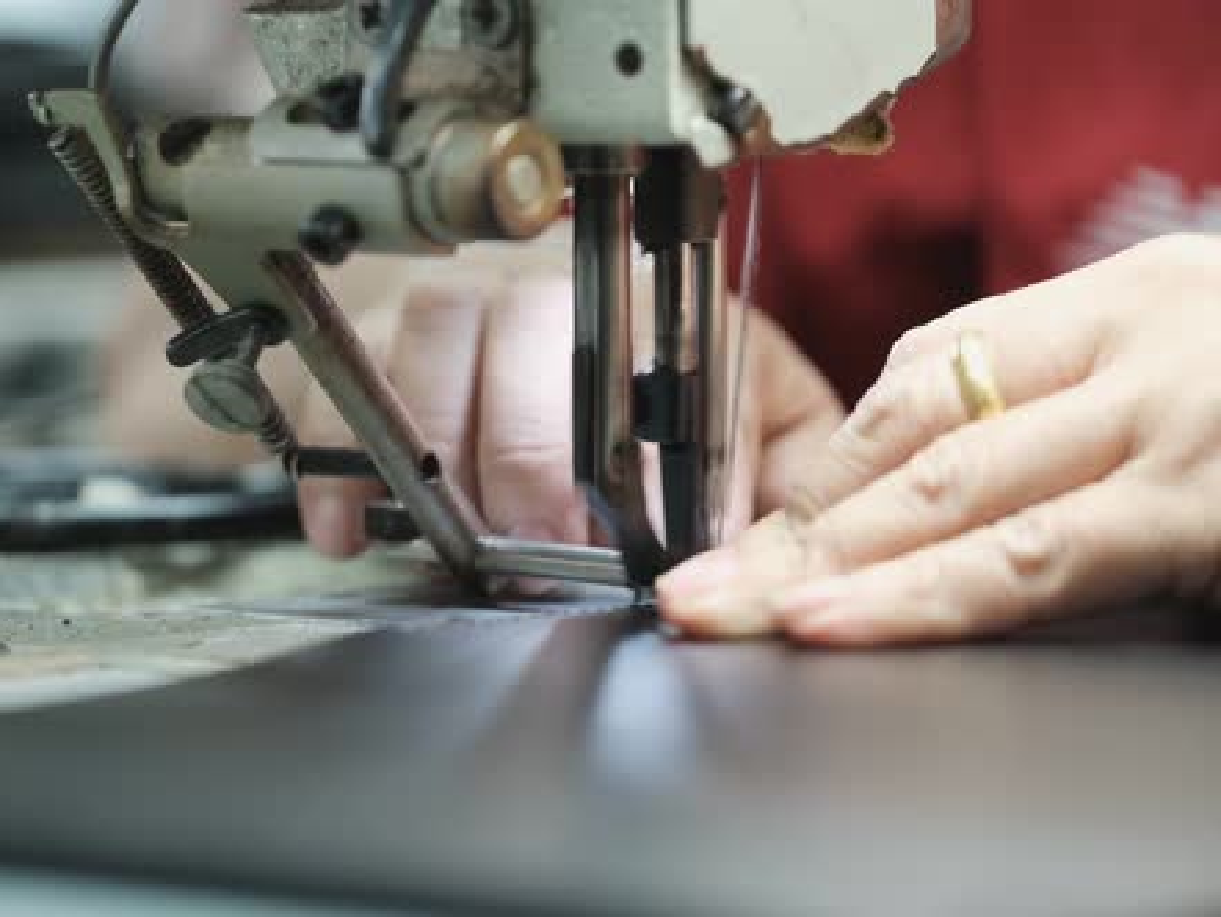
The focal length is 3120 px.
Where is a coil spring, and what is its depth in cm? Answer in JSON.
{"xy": [125, 236], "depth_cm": 46.7}
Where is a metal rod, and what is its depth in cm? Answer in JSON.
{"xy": [609, 354], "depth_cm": 45.7}
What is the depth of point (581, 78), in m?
0.43
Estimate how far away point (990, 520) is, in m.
0.43
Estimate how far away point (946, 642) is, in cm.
43.0
